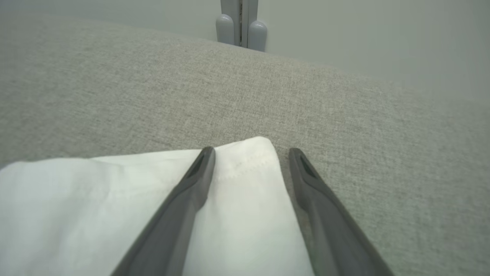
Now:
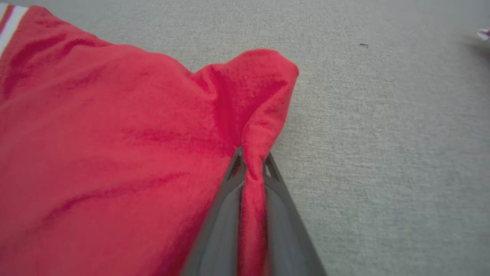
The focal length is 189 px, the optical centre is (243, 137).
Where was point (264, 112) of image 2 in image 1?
moved
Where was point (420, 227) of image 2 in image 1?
out of view
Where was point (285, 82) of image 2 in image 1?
moved
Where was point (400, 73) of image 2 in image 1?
out of view
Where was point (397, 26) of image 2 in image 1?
out of view
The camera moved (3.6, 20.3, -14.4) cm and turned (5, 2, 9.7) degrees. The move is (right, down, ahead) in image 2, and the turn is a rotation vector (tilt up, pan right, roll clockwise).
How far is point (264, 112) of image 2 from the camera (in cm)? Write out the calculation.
Same point in image 1: it moved, so can't triangulate
Depth by eye ≈ 9.4 cm
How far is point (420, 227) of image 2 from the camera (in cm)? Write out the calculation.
Same point in image 1: out of view, so can't triangulate
Depth by eye ≈ 9.1 cm
